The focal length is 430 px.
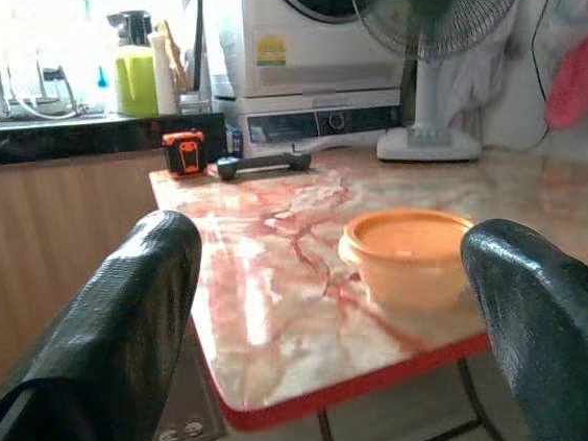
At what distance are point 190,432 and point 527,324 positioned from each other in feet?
4.197

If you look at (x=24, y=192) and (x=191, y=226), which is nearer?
(x=191, y=226)

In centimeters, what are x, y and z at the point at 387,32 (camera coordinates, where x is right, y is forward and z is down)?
(20.8, 96.6, -41.7)

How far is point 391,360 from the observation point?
0.313 m

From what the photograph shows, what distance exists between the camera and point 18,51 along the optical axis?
4.688ft

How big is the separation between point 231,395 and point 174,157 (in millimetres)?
686

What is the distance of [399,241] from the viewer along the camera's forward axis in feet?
1.365

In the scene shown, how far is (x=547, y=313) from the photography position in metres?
0.069

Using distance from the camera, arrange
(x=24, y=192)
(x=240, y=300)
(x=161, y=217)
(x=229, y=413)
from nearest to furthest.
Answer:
(x=161, y=217)
(x=229, y=413)
(x=240, y=300)
(x=24, y=192)

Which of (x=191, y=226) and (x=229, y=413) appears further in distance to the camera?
(x=229, y=413)

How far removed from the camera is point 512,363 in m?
0.081

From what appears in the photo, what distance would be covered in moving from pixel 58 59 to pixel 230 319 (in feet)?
4.725

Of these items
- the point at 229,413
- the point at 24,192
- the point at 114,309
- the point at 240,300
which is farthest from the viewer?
the point at 24,192

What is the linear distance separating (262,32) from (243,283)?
0.955m

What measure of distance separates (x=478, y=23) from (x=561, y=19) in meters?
0.241

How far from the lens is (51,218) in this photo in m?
1.236

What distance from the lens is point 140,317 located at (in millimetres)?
69

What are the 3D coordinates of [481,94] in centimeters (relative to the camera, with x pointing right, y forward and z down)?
(53.7, 124.3, -36.2)

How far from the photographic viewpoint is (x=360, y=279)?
43.0 centimetres

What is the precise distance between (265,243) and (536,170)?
23.00 inches

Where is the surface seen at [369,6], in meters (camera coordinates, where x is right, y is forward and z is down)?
(0.165, 0.947, -0.465)

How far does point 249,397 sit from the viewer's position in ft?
0.947

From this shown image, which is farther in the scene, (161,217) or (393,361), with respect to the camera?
(393,361)
